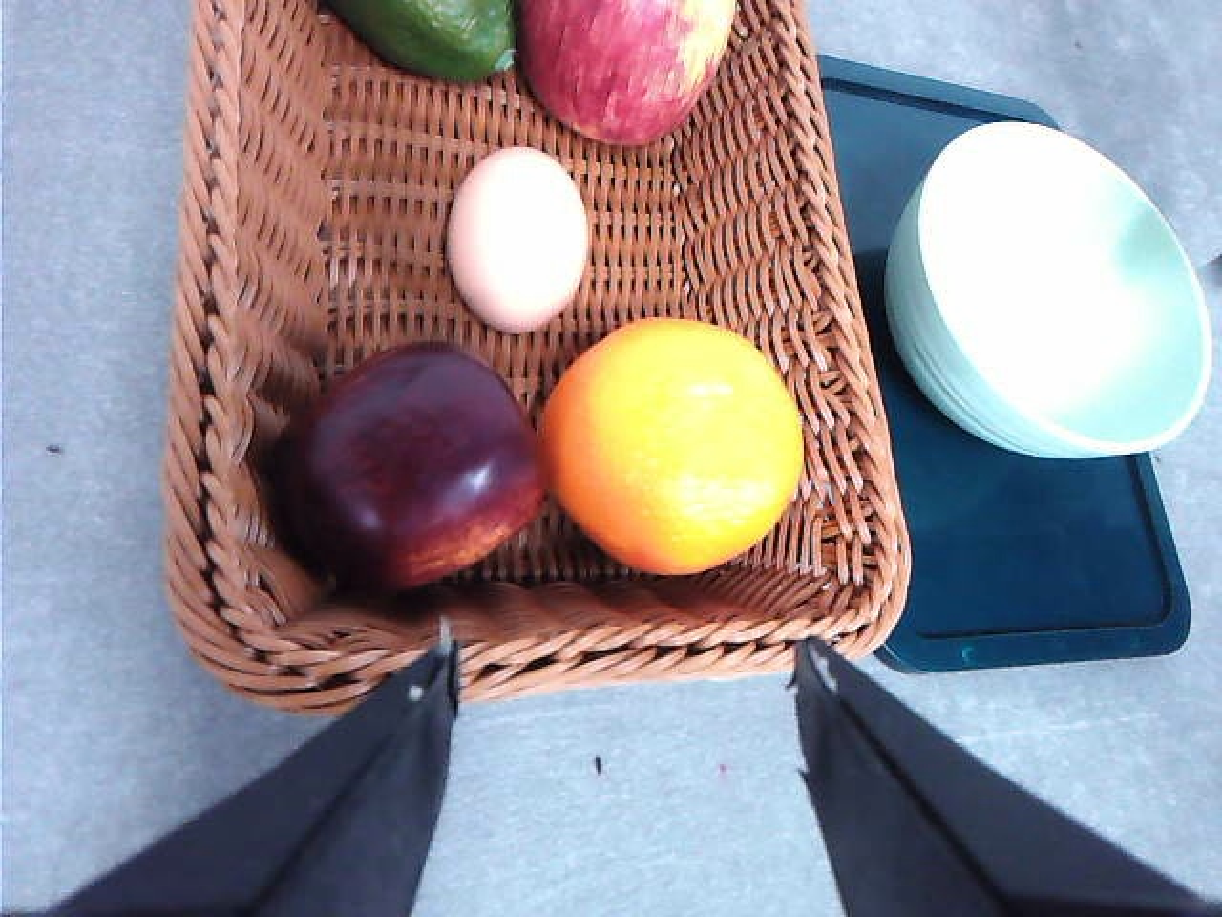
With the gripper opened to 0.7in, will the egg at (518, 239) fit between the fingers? Nope.
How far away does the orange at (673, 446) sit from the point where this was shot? 9.3in.
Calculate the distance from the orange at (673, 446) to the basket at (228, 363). 4.4in.
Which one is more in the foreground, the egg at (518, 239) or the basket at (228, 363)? The basket.
